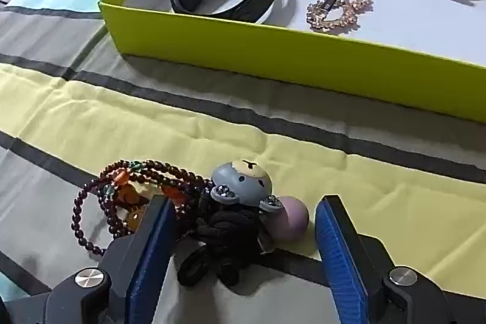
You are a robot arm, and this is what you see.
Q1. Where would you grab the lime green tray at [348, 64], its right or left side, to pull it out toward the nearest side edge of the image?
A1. Right.

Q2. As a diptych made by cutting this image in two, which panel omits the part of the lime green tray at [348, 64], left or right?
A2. Left.

